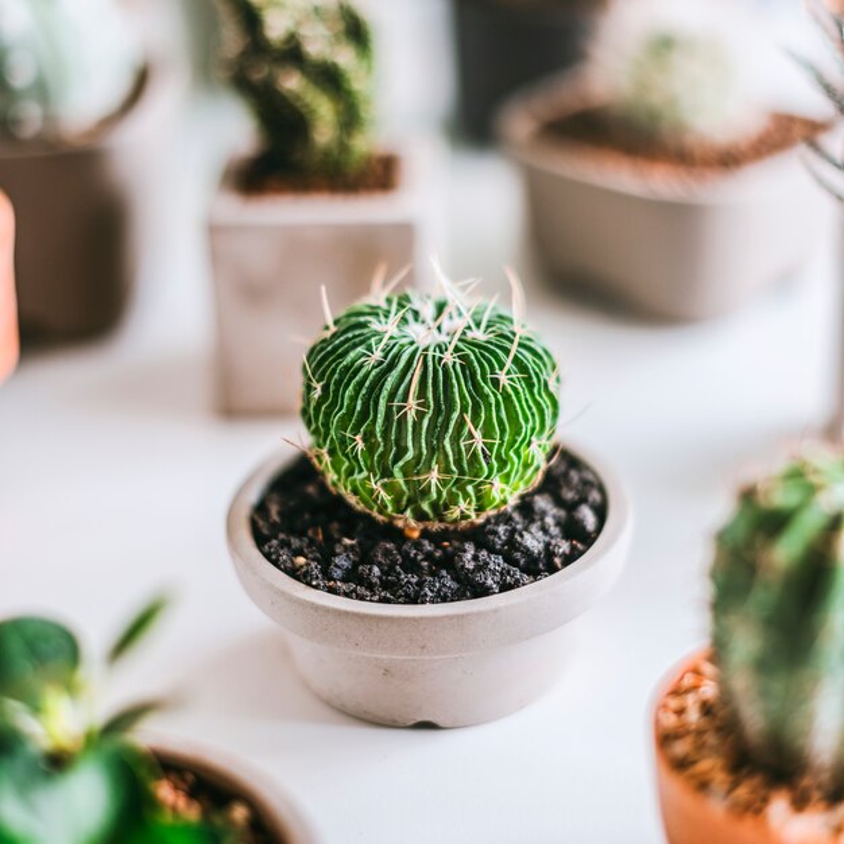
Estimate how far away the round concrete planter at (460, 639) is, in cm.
37.8
